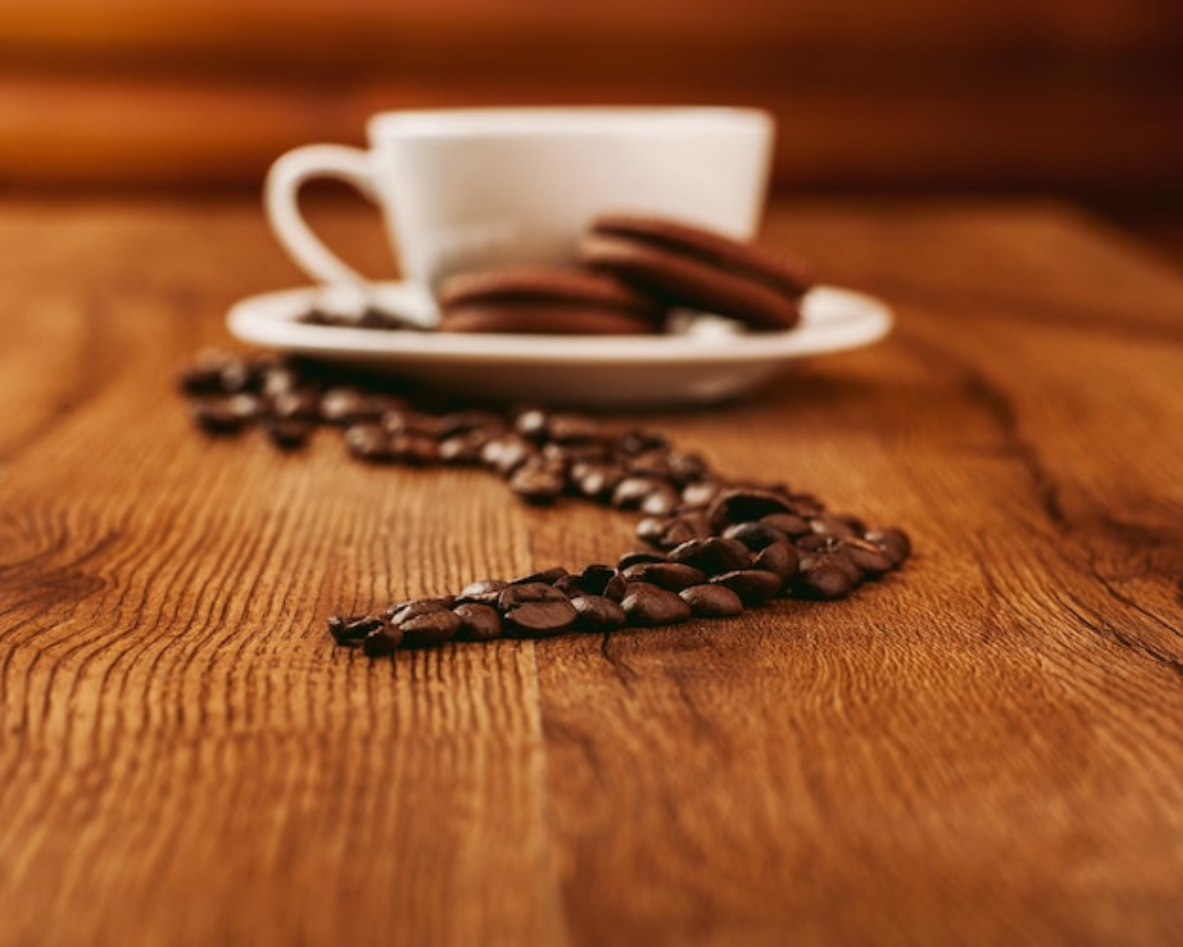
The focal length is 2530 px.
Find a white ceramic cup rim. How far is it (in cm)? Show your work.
Position in the image: (564, 121)
Edge pixels: (367, 125), (768, 118)
Span in the image = √((768 − 367)² + (125 − 118)²) = 401 px
Actual span ≈ 9.4 cm
Depth = focal length × actual span ÷ span in the image = 2530 × 9.4 ÷ 401 = 59.3 cm
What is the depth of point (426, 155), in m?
0.58
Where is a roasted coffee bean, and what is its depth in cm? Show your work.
Position in the image: (664, 575)
Edge pixels: (620, 571), (705, 577)
Span in the image = √((705 − 620)² + (577 − 571)²) = 85 px
Actual span ≈ 1.4 cm
Depth = focal length × actual span ÷ span in the image = 2530 × 1.4 ÷ 85 = 41.7 cm
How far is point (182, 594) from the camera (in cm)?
41.8
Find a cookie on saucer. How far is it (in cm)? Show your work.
Position in the image: (698, 269)
Edge pixels: (584, 237), (800, 299)
Span in the image = √((800 − 584)² + (299 − 237)²) = 225 px
Actual span ≈ 4.8 cm
Depth = focal length × actual span ÷ span in the image = 2530 × 4.8 ÷ 225 = 54.0 cm
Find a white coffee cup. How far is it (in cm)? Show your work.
Position in the image: (526, 182)
Edge pixels: (265, 205), (768, 155)
Span in the image = √((768 − 265)² + (205 − 155)²) = 505 px
Actual span ≈ 11.7 cm
Depth = focal length × actual span ÷ span in the image = 2530 × 11.7 ÷ 505 = 58.6 cm
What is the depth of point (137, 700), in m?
0.38
